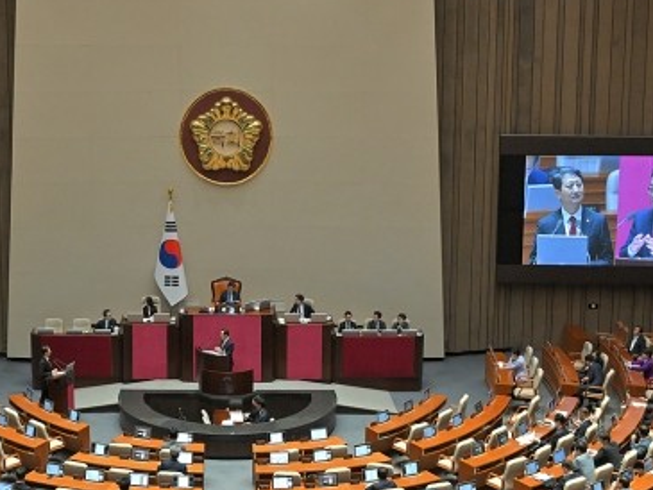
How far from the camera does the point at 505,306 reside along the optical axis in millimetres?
23248

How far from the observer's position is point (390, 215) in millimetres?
22090

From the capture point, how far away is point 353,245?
22140 mm

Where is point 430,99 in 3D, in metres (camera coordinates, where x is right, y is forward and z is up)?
(1.93, 21.80, 2.73)

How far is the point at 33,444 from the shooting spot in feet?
51.4

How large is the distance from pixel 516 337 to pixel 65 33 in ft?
34.9

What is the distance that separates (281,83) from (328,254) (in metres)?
3.38

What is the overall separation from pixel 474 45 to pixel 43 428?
1134cm

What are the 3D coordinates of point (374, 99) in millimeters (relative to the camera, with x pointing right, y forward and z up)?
(898, 21751, 2735)

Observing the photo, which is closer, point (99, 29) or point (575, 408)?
point (575, 408)

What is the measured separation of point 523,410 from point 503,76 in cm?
734

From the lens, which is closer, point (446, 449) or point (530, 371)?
point (446, 449)

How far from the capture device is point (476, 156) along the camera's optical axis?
894 inches

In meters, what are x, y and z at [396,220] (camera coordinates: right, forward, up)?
(1.32, 22.10, 0.46)

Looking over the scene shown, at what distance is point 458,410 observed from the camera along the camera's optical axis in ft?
56.8

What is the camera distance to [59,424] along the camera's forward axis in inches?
658

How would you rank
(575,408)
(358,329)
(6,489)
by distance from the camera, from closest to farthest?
(6,489) → (575,408) → (358,329)

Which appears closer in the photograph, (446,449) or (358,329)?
(446,449)

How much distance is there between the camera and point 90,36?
21.2 meters

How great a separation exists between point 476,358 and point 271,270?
451 centimetres

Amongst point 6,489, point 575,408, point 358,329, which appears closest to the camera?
point 6,489

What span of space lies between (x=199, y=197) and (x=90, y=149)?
2257 millimetres

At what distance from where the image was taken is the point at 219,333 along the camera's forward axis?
20434 millimetres
